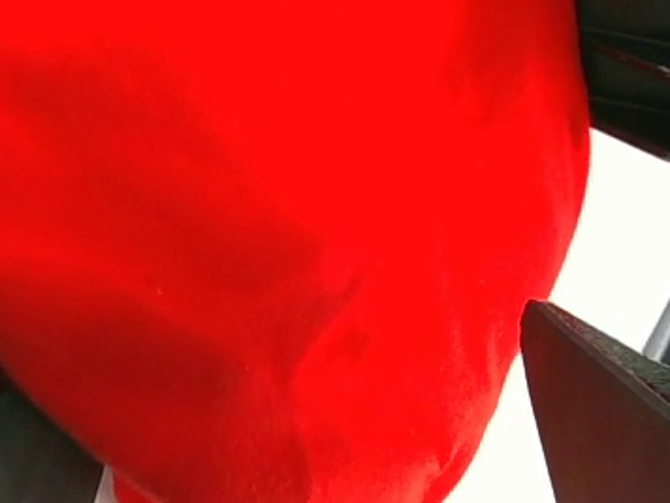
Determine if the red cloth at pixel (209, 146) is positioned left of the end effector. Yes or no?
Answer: yes
